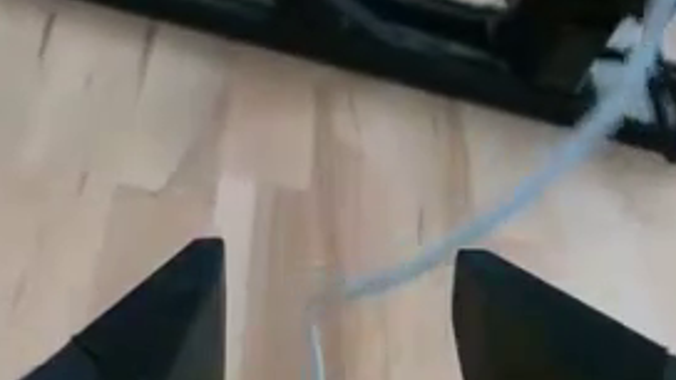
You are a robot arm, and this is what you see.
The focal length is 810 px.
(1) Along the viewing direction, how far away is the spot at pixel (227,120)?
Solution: I'd estimate 38.9 cm.
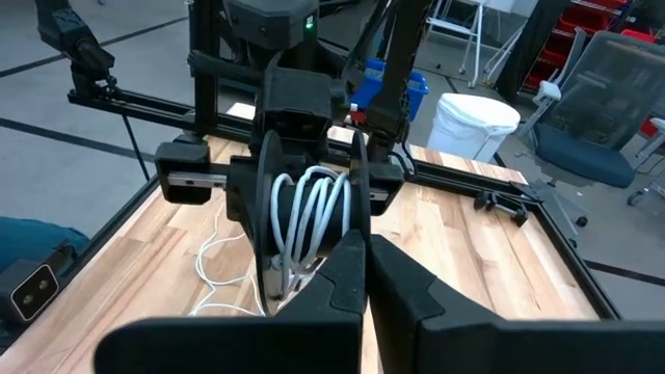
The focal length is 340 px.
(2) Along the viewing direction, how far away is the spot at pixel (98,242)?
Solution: I'd estimate 43.0 cm.
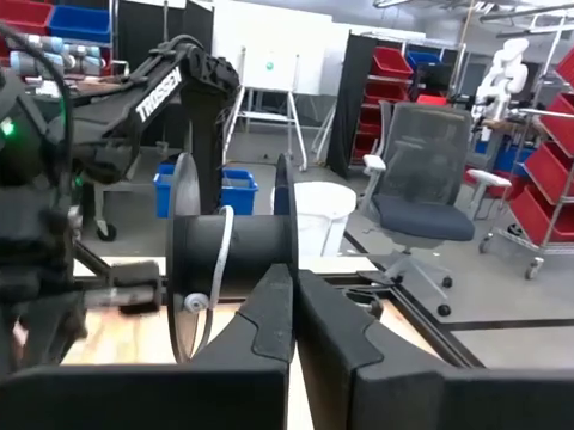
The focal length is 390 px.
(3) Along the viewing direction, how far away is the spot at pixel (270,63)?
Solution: I'd estimate 445.8 cm.
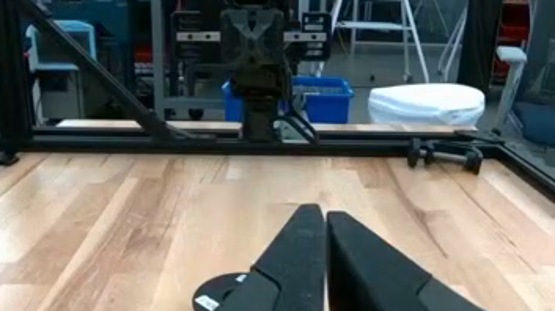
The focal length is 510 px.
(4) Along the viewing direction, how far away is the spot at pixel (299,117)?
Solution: I'd estimate 79.1 cm.
